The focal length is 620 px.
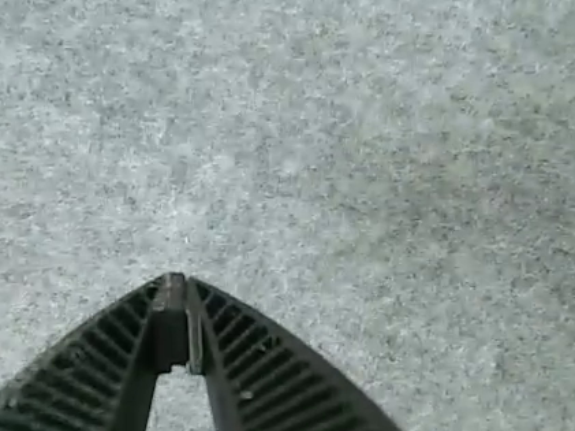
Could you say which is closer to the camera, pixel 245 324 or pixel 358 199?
pixel 245 324

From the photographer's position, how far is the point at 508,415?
0.220 metres

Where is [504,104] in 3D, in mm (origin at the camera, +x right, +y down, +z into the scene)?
(68, -35, 206)

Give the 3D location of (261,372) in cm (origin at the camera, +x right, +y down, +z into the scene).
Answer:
(-0.4, 2.5, 10.0)

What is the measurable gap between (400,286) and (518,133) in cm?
6.1

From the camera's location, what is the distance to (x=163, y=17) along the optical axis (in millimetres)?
197

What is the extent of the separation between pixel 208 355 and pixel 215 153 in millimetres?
105

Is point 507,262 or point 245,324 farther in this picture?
point 507,262

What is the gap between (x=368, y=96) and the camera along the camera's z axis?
8.00 inches

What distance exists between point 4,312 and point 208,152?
90 mm

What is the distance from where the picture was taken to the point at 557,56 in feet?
0.670

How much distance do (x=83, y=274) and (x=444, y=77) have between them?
0.443ft

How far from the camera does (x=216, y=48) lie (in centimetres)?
19.9

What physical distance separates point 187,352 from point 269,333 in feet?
0.061

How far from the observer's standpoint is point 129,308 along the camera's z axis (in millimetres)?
116

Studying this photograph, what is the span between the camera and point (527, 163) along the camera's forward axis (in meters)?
0.209

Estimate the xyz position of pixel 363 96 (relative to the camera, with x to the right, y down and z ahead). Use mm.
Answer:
(25, -38, 203)

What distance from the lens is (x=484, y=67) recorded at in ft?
0.668

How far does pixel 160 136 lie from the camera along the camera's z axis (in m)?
0.202

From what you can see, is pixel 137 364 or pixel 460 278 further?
pixel 460 278

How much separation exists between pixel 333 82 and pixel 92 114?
0.080m
